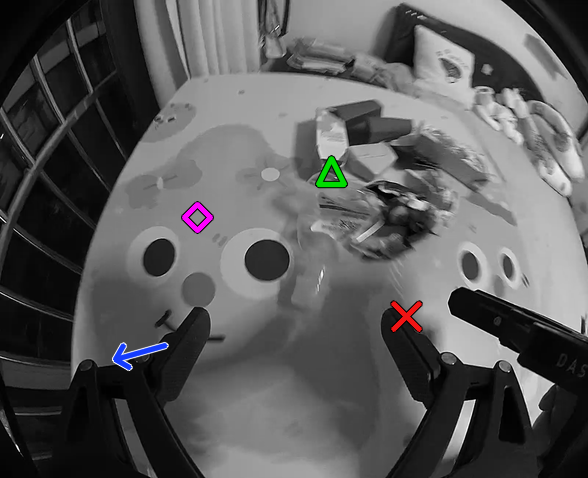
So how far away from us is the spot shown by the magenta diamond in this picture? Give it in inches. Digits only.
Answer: 9
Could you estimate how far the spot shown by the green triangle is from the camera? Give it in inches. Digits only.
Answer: 9
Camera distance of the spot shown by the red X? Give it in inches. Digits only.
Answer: 8
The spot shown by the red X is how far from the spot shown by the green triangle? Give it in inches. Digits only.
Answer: 7
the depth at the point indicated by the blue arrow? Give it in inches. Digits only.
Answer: 6
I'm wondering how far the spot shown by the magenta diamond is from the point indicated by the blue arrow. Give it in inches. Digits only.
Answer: 7
